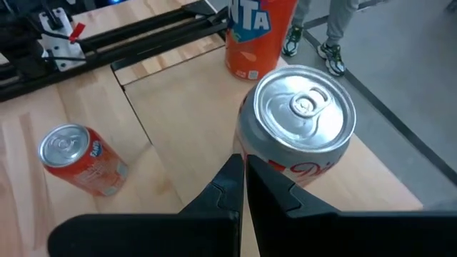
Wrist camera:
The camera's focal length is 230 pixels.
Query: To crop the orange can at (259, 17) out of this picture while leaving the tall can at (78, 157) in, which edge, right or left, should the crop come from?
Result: Right
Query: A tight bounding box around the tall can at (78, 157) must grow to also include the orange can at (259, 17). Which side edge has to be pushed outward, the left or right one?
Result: Right
